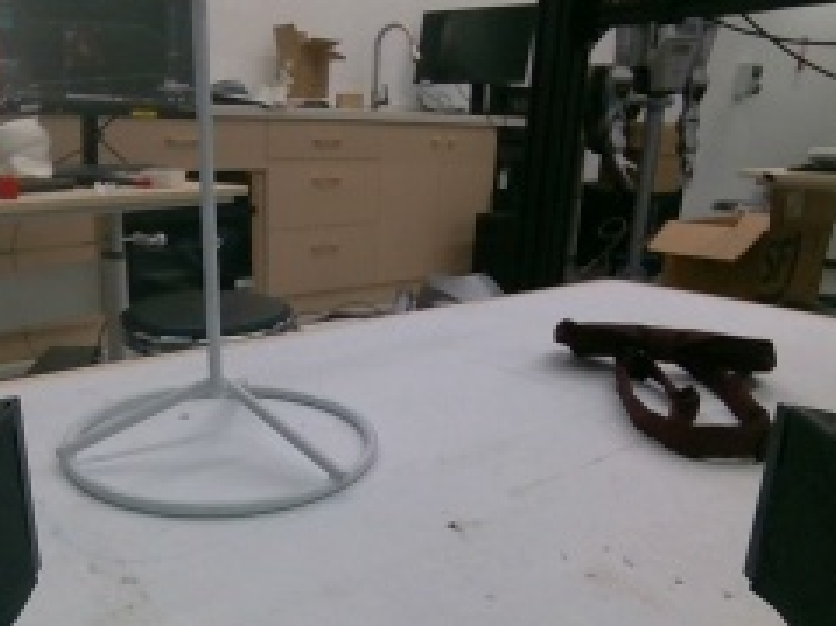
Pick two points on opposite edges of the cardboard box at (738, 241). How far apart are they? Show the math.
Actual size ≈ 51.4 cm
Edge pixels: (659, 234), (823, 250)
Size in the image = √((823 - 659)² + (250 - 234)²) = 165 px
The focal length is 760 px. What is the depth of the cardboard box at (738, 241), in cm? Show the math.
Distance from the camera = focal length · actual size / size in the image = 760 · 51.4 / 165 = 236.8 cm
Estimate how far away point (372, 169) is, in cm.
325.0
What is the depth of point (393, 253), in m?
3.46
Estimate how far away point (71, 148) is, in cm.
204.5
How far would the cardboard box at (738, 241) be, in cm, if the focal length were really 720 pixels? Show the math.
Distance from the camera = focal length · actual size / size in the image = 720 · 51.4 / 165 = 224.3 cm
